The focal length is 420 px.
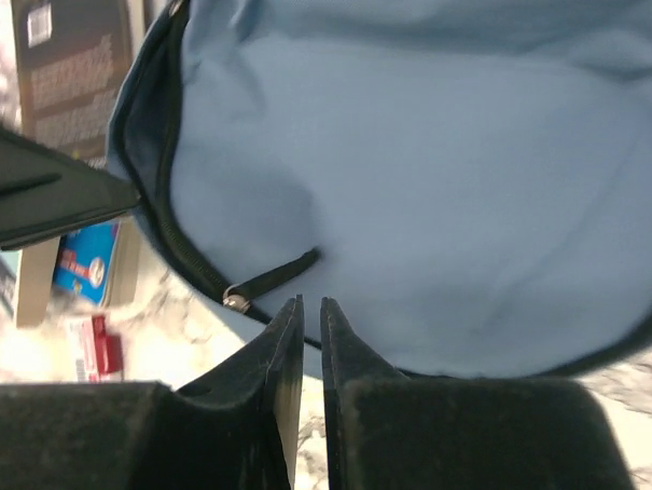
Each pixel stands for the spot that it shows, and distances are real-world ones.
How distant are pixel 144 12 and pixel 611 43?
33.8 cm

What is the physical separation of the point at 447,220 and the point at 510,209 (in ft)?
0.107

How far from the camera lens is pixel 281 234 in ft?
0.840

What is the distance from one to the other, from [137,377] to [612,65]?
41.2cm

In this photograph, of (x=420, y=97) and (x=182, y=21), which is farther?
(x=182, y=21)

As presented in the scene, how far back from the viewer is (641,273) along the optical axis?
195 millimetres

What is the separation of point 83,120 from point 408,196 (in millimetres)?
274

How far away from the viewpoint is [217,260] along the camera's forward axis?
24.4 centimetres

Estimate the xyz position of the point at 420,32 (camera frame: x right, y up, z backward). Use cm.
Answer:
(5.1, 11.3, -22.6)

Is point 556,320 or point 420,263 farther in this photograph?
point 420,263

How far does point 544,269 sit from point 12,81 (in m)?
0.510

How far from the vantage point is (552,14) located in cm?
20.6

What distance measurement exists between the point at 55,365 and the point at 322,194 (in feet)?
1.164

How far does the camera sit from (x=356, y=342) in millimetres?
100

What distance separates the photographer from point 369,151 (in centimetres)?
25.2

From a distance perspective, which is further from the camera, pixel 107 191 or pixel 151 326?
pixel 151 326

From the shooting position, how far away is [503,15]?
212 mm

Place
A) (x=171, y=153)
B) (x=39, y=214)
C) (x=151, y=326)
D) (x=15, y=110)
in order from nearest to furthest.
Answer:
(x=39, y=214) < (x=171, y=153) < (x=151, y=326) < (x=15, y=110)

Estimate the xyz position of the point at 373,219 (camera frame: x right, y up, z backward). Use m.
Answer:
(0.028, 0.015, -0.248)

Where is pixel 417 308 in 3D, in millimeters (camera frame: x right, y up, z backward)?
(50, -35, -232)

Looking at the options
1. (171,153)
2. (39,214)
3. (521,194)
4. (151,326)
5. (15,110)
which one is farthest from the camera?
(15,110)

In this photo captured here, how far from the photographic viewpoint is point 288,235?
256 mm

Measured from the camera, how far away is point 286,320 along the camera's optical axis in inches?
4.69
